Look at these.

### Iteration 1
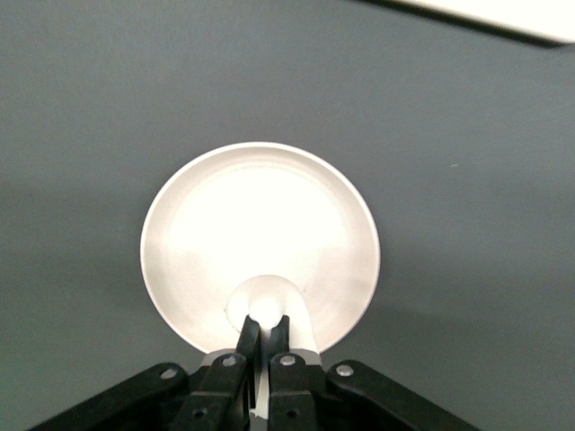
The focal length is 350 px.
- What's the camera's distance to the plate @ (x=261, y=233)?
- approx. 11.9 inches

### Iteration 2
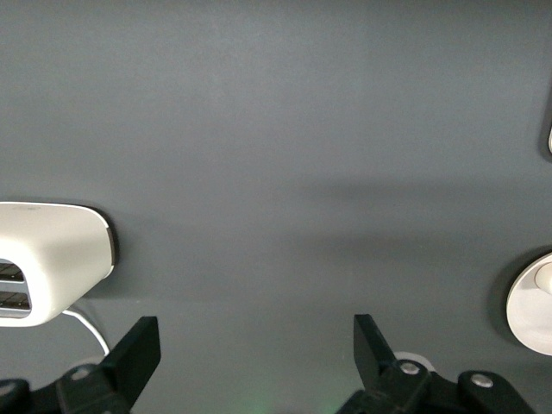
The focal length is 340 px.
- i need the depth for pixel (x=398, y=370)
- approx. 4.1 inches
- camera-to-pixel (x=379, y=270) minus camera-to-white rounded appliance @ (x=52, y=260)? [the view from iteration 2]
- approx. 4.9 inches
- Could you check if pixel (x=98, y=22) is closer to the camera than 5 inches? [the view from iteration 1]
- no
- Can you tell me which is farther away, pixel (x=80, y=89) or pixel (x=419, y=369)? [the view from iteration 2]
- pixel (x=80, y=89)
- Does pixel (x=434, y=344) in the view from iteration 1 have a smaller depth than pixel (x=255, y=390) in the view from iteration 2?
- yes
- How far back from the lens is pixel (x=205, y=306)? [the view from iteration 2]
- approx. 23.3 inches
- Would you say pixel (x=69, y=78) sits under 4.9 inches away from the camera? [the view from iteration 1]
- no
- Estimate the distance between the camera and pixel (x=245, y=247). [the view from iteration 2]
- approx. 21.7 inches
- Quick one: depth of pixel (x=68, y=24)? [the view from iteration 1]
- approx. 10.4 inches
